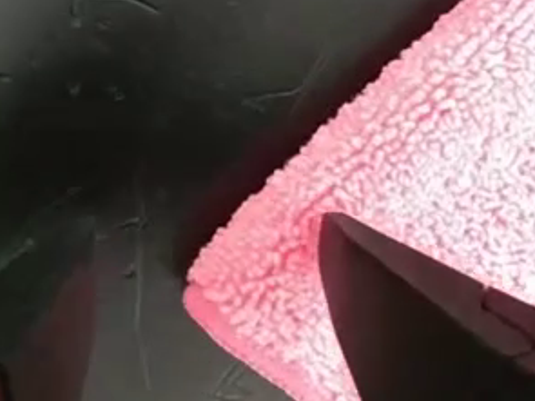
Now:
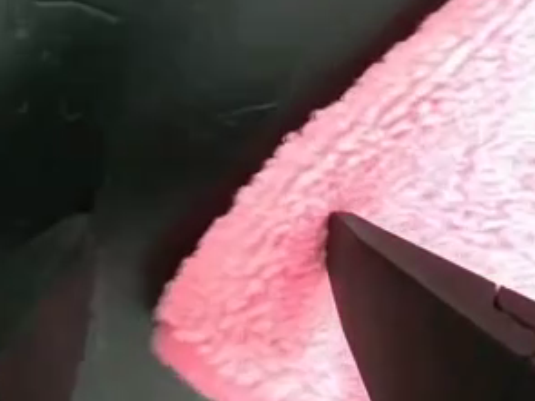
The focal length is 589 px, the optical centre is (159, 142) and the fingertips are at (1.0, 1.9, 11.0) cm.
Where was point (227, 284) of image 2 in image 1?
[249, 254]
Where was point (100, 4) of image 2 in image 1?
out of view
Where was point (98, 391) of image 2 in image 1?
[134, 340]
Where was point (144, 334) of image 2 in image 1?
[177, 292]
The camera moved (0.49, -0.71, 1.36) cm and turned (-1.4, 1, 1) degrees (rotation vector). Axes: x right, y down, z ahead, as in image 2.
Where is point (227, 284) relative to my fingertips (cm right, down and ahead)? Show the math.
Same point in image 1: (249, 254)
Lens distortion: small
With the camera's turn undone = (249, 254) rotated by (1.4, -1, -1) degrees = (240, 237)
Disparity in y = 237 - 284 = -47 px
Pixels from centre = 237 - 142 = 95 px
Depth = (focal length × move down - pixels from centre × move ahead) / disparity = (589 × (-0.71) - 95 × 1.36) / (-47) = (-418.19 - 129.2) / (-47) = -547.39 / (-47) = 11.6 cm
Right of the camera = (x - centre x) × depth / focal length = (227 - 159) × 11.6 / 589 = 1.3 cm
Down from the camera = (y - centre y) × depth / focal length = (284 - 142) × 11.6 / 589 = 2.8 cm
Offset = (right, down, depth) - fingertips = (1.3, 2.8, 11.6) - (1.0, 1.9, 11.0) = (0.3, 0.9, 0.6) cm
Would closing now pinch that exact spot? maybe
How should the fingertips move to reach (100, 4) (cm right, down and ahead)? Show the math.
Same point in image 1: out of view, so can't triangulate
Estimated depth ≈ 10.0 cm
Right of the camera = (x - centre x) × depth / focal length = (100 - 159) × 10.0 / 589 = -1.0 cm
Down from the camera = (y - centre y) × depth / focal length = (4 - 142) × 10.0 / 589 = -2.3 cm
Offset = (right, down, depth) - fingertips = (-1.0, -2.3, 10.0) - (1.0, 1.9, 11.0) = (-2.0, -4.2, -1.0) cm
Would closing now pinch that exact spot? no
